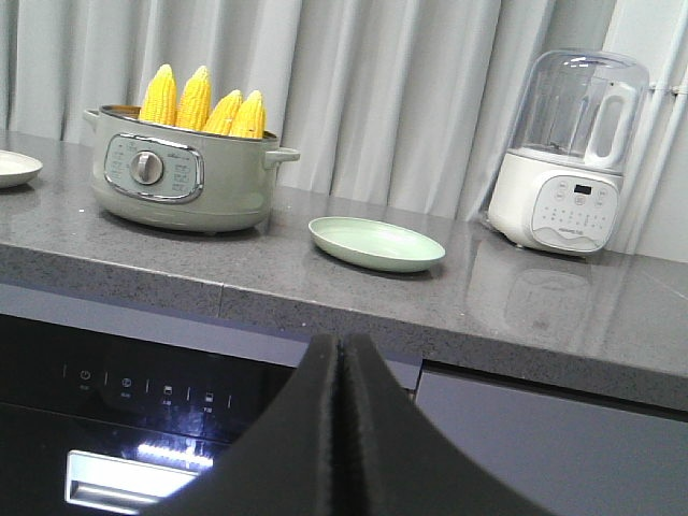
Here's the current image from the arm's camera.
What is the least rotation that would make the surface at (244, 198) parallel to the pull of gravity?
3°
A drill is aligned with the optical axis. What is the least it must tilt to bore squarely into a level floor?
73°
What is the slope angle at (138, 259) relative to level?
0°
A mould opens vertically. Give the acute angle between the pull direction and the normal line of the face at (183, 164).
81°
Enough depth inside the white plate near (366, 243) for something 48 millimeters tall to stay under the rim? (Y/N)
N
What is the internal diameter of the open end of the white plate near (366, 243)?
184 millimeters
